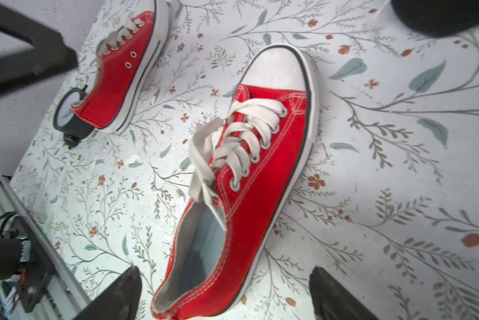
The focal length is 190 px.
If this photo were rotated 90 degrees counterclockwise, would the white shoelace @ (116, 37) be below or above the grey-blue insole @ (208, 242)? Below
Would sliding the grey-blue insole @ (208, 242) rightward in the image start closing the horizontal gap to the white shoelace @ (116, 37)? No
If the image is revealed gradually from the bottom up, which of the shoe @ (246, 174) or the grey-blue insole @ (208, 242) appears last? The shoe
